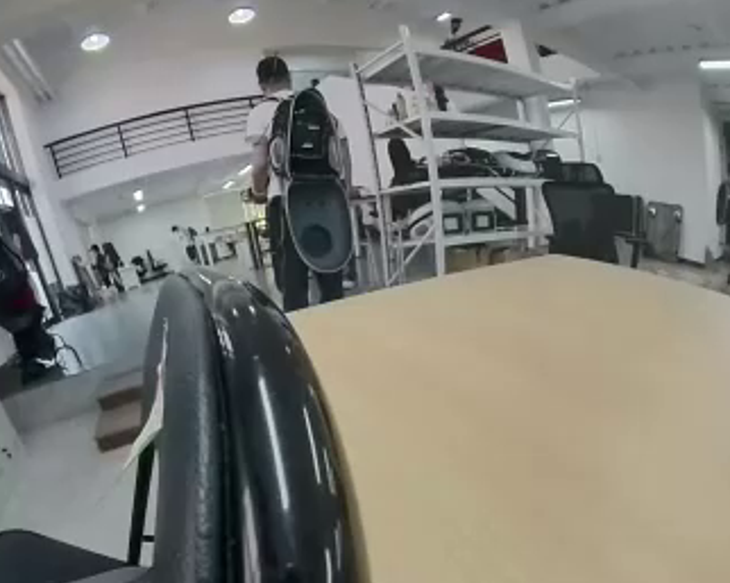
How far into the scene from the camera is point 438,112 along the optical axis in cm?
216.1

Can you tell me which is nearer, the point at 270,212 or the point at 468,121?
the point at 270,212

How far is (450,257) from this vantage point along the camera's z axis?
2467 millimetres

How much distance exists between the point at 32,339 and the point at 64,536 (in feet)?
5.438

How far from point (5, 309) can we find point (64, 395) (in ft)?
2.443

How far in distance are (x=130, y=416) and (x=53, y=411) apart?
748 mm

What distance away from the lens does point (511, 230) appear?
2717 millimetres

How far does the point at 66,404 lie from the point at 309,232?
1885 mm

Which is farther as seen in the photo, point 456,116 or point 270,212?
point 456,116

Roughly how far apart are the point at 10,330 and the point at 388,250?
276.7cm

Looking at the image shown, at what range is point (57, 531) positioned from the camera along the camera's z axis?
72.4cm

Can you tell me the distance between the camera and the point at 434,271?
2552 mm

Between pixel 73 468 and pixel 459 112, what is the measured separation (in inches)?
117.59

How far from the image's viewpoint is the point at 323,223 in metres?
1.615

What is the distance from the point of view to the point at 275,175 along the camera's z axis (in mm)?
1572

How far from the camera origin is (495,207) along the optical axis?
2.662 m

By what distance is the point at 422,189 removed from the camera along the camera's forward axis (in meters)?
2.318

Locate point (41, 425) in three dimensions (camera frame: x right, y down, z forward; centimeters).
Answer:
(-205.8, 77.2, 143.6)

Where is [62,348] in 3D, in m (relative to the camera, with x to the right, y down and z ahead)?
(-2.160, 0.288, 1.838)

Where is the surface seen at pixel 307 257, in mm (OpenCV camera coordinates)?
(-247, -155, 1569)
